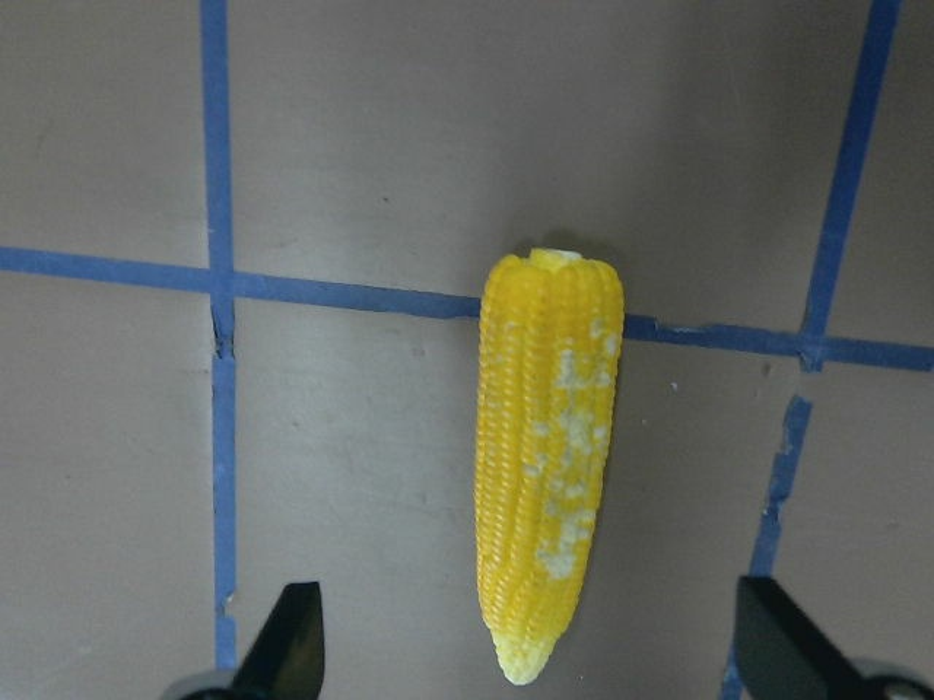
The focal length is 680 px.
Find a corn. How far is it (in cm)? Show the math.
Location: (552, 305)
Edge pixels: (476, 465), (602, 469)
Size in the image = sqrt((602 - 476)**2 + (469 - 465)**2) = 126 px
Physical size ~ 4.6 cm
Distance from the camera = focal length * physical size / size in the image = 680 * 4.6 / 126 = 24.8 cm
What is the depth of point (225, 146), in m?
0.260
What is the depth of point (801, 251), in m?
0.259
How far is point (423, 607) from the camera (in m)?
0.314
